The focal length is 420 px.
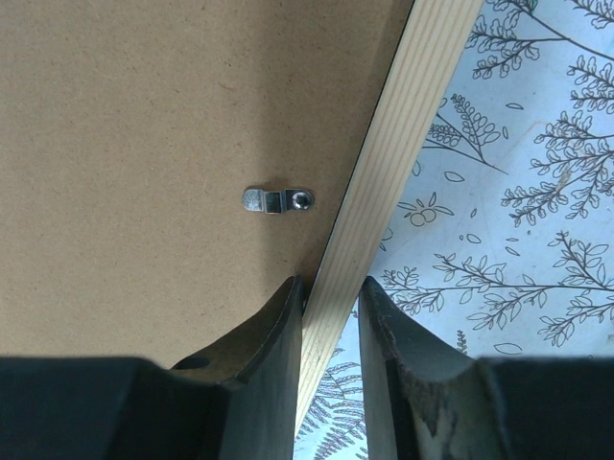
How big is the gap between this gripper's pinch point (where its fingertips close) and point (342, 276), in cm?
0.5

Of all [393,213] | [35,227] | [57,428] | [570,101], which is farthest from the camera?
[35,227]

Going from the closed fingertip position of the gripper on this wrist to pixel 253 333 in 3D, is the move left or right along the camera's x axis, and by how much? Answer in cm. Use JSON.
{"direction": "left", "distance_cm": 2.0}

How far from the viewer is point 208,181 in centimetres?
14.3

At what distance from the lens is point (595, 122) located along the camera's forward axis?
0.117 meters

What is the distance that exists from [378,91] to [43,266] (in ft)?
0.484

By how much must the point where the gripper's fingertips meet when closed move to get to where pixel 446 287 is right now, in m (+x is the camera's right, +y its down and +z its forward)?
(0.043, 0.001, 0.001)

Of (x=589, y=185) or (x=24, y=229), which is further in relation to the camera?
(x=24, y=229)

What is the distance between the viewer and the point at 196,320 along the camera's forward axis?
170 millimetres

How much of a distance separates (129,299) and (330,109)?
111 millimetres

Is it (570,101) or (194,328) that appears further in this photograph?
(194,328)

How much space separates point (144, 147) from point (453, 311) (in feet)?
0.409

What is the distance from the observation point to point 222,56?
0.409 ft

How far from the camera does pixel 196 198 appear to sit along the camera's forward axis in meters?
0.146

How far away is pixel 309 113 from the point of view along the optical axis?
128mm

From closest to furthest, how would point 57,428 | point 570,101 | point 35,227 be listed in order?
point 57,428, point 570,101, point 35,227

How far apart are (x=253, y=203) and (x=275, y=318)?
0.051 m

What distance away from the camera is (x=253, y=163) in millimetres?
137

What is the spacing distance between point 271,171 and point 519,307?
0.335ft

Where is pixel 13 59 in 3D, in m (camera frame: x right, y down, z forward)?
(-0.093, -0.054, 0.137)

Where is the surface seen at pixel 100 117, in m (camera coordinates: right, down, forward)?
(-0.067, -0.037, 0.139)

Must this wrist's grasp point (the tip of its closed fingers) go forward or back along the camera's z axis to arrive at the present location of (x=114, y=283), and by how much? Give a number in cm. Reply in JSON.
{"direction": "forward", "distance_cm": 2.0}

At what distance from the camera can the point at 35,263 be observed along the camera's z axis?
17.2 centimetres

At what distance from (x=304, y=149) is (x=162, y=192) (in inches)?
2.09

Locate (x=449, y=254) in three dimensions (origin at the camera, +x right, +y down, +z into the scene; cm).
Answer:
(5.1, 0.9, 14.4)

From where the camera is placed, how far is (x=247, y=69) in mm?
125

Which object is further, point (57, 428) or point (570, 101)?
point (570, 101)
